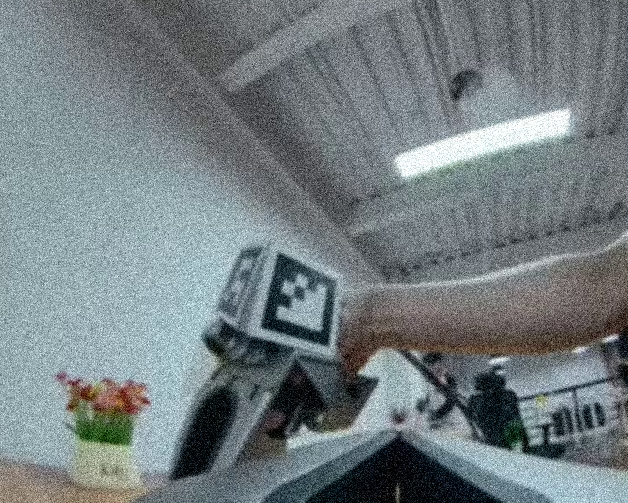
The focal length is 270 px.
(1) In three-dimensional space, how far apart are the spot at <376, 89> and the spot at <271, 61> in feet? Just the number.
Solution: 2.1
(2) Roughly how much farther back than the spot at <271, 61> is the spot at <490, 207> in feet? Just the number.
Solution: 2.3
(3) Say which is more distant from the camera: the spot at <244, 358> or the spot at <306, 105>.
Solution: spot at <306, 105>
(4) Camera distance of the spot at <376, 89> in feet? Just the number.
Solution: 5.0
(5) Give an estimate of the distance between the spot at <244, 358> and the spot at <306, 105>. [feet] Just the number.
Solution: 5.9
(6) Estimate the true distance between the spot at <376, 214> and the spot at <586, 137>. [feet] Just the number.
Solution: 5.9
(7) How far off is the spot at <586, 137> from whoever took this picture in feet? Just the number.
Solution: 4.4
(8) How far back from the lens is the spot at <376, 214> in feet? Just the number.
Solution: 6.8
